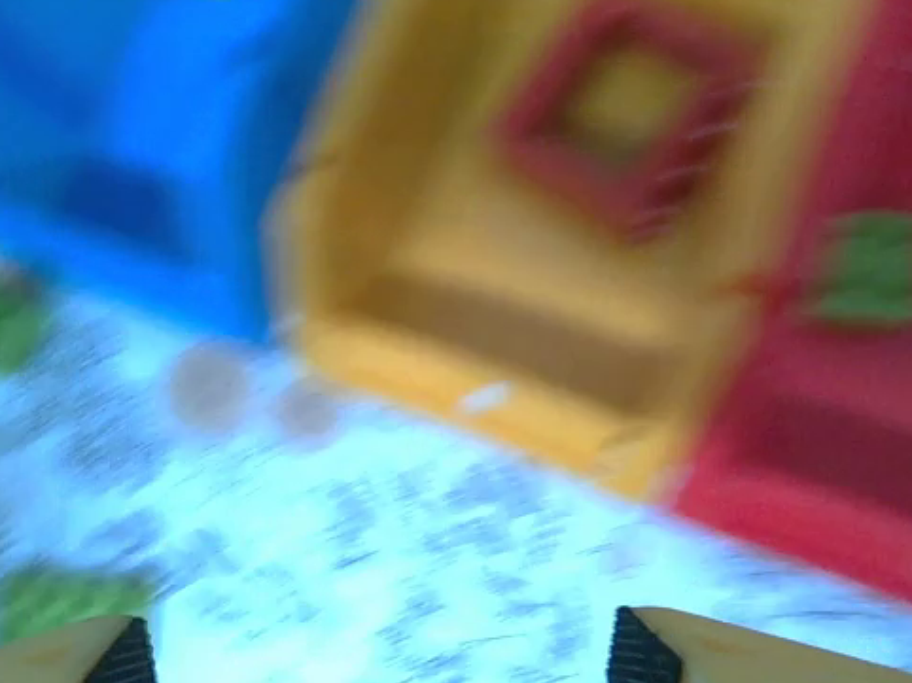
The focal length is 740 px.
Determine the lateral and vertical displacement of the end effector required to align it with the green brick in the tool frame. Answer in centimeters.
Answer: 14.6 cm to the right, 0.7 cm up
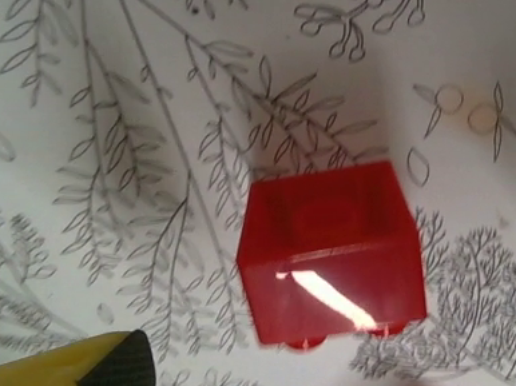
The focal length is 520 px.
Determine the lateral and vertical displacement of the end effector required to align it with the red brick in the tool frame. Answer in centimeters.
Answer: 0.2 cm to the left, 2.0 cm up
